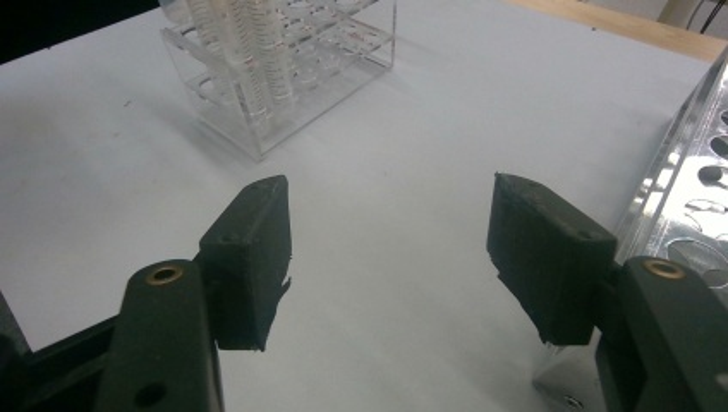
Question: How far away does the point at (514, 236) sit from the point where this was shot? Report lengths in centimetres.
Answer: 9.2

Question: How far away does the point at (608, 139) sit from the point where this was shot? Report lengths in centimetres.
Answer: 26.9

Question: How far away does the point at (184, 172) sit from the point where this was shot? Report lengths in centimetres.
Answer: 26.4

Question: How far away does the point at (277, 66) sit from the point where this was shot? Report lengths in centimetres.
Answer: 24.5

